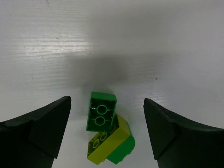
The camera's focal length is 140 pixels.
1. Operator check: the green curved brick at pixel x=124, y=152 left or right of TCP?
Horizontally, the green curved brick at pixel x=124, y=152 is offset from the gripper to the right.
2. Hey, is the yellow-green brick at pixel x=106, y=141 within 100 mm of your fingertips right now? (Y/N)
Y
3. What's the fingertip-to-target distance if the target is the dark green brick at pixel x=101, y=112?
From the fingertips, the distance to the dark green brick at pixel x=101, y=112 comes to 2.7 cm.
